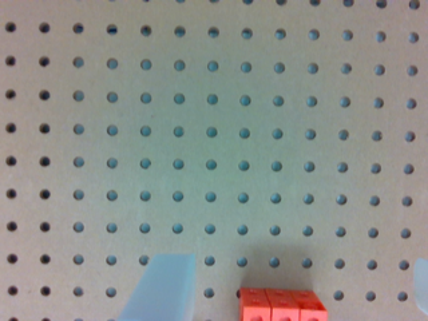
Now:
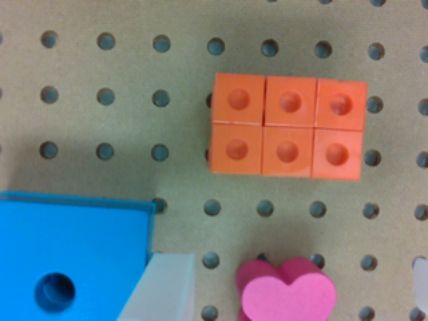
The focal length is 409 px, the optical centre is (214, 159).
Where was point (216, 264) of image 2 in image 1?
out of view
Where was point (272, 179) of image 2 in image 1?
out of view
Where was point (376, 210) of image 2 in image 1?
out of view
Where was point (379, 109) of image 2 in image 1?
[341, 297]
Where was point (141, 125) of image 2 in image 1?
[197, 309]
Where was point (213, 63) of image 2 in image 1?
[240, 272]
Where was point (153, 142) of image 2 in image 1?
[204, 319]
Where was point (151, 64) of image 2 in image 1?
[203, 274]
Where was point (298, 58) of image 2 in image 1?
[292, 268]
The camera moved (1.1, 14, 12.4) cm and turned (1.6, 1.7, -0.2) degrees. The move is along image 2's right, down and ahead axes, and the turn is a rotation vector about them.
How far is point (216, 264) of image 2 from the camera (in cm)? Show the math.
In image 1: out of view, so can't triangulate
Depth ≈ 19.4 cm
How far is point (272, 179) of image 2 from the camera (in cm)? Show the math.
In image 1: out of view, so can't triangulate
Depth ≈ 19.1 cm
